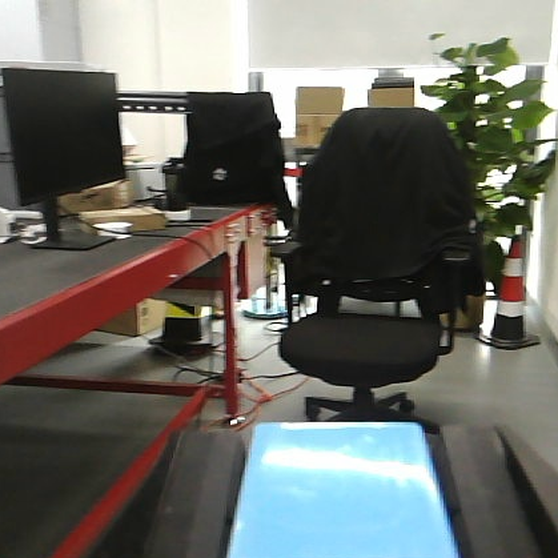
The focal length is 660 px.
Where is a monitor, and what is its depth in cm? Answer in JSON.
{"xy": [61, 112], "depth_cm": 172.5}
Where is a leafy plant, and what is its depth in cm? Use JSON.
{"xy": [493, 116], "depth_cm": 319.5}
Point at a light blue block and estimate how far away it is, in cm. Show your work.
Pixel: (342, 546)
Edges: (232, 530), (450, 530)
Size in the image = 450 − 232 = 218 px
True size ≈ 2.8 cm
Distance from the camera = focal length × true size ÷ size in the image = 660 × 2.8 ÷ 218 = 8.5 cm
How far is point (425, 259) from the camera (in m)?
2.181
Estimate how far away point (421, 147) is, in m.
2.198
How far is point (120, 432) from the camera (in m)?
2.394
